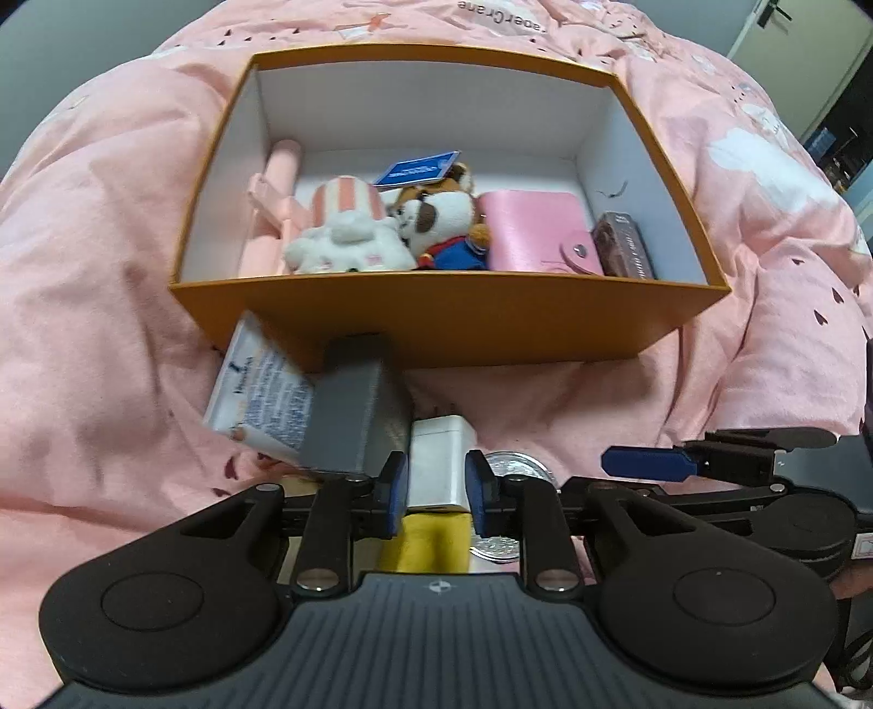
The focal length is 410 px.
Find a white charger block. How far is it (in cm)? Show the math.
Position in the image: (441, 444)
Edge pixels: (440, 510), (443, 416)
Size in the image = sqrt((443 - 440)^2 + (510 - 416)^2) = 94 px
Real size ≈ 5.7 cm
Distance = focal length * real size / size in the image = 410 * 5.7 / 94 = 24.9 cm
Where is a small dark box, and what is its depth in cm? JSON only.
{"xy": [362, 402], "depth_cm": 18.9}
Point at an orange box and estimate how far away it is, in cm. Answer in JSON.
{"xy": [528, 121], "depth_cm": 31.8}
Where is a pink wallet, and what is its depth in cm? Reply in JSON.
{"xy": [538, 230], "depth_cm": 25.6}
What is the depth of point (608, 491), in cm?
9.3
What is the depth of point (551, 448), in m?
0.265
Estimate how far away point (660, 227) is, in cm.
25.1
